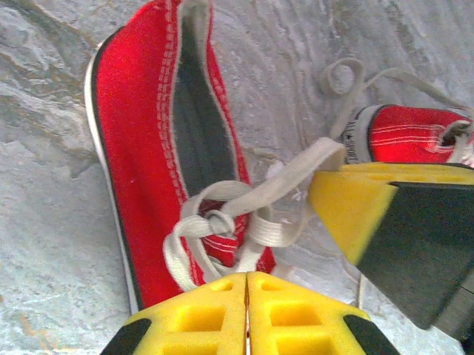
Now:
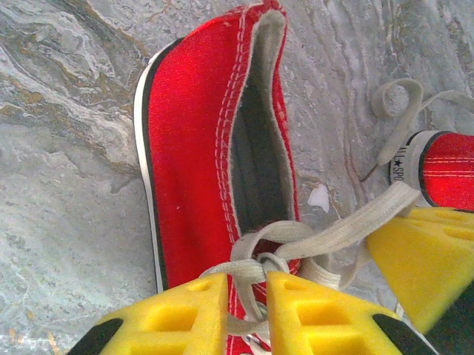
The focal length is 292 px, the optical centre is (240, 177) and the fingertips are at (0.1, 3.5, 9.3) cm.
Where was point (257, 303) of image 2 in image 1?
[209, 257]
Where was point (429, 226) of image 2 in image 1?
[357, 175]
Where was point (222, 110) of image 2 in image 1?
[160, 86]
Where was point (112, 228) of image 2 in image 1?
[75, 211]
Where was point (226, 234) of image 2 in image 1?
[176, 198]
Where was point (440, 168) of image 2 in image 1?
[384, 137]
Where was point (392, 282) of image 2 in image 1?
[328, 228]
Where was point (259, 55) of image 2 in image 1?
[191, 35]
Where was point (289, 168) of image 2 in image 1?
[230, 137]
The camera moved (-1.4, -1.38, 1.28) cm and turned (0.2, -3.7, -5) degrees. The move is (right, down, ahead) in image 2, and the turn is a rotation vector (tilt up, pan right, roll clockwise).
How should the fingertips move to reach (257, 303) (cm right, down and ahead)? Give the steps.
Match in image 1: (209, 257)
Lens distortion: small
With the camera's turn undone = (209, 257) rotated by (-0.2, 3.7, 5) degrees = (221, 255)
Disparity in y = 255 − 303 = -48 px
Pixels from centre = 255 − 177 = 78 px
Depth = (focal length × move down − pixels from centre × move ahead) / disparity = (292 × (-1.38) − 78 × 1.28) / (-48) = (-402.96 − 99.84) / (-48) = -502.8 / (-48) = 10.5 cm
Right of the camera = (x − centre x) × depth / focal length = (257 − 240) × 10.5 / 292 = 0.6 cm
Down from the camera = (y − centre y) × depth / focal length = (303 − 177) × 10.5 / 292 = 4.5 cm
From the fingertips = (right, down, depth) − fingertips = (0.6, 4.5, 10.5) − (0.1, 3.5, 9.3) = (0.5, 1.0, 1.2) cm
If I closed now, would that point be between the fingertips? maybe
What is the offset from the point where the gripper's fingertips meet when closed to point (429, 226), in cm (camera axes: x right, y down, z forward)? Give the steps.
Match in image 1: (357, 175)
Lens distortion: small
With the camera's turn undone = (357, 175) rotated by (-0.2, 3.7, 5) degrees = (379, 187)
Disparity in x = 379 − 429 = -50 px
Pixels from centre = 379 − 240 = 139 px
Depth = (focal length × move right − pixels from centre × move ahead) / disparity = (292 × (-1.4) − 139 × 1.28) / (-50) = (-408.8 − 177.92) / (-50) = -586.72 / (-50) = 11.7 cm
Right of the camera = (x − centre x) × depth / focal length = (429 − 240) × 11.7 / 292 = 7.6 cm
Down from the camera = (y − centre y) × depth / focal length = (226 − 177) × 11.7 / 292 = 2.0 cm
From the fingertips = (right, down, depth) − fingertips = (7.6, 2.0, 11.7) − (0.1, 3.5, 9.3) = (7.5, -1.5, 2.4) cm
If I closed now, would that point be between the fingertips? no
